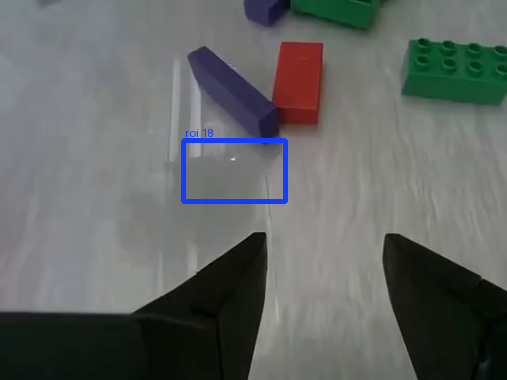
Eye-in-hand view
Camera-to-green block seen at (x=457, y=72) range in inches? 8.4 in.
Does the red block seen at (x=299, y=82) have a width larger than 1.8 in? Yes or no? No.
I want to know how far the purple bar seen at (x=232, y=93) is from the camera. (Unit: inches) 8.4 in.
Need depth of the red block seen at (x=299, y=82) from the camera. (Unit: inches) 8.8 in.
